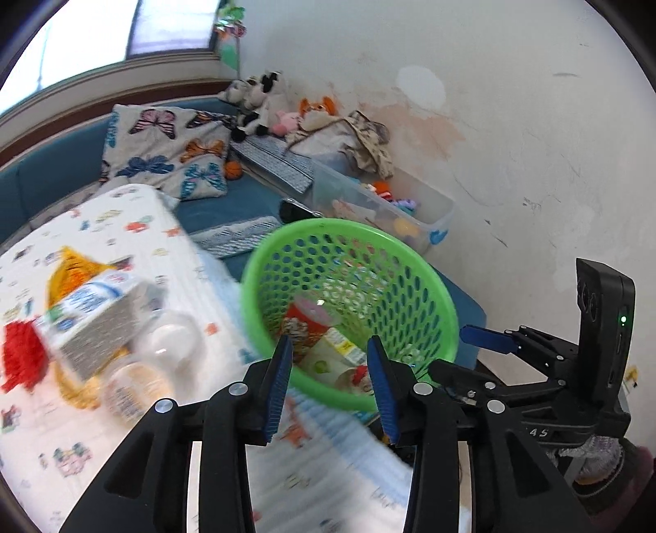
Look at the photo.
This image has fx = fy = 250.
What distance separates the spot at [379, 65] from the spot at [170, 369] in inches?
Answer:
about 42.0 inches
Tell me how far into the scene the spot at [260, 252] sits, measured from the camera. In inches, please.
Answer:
about 11.4 inches
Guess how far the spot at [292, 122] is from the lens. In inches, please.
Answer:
about 36.3 inches
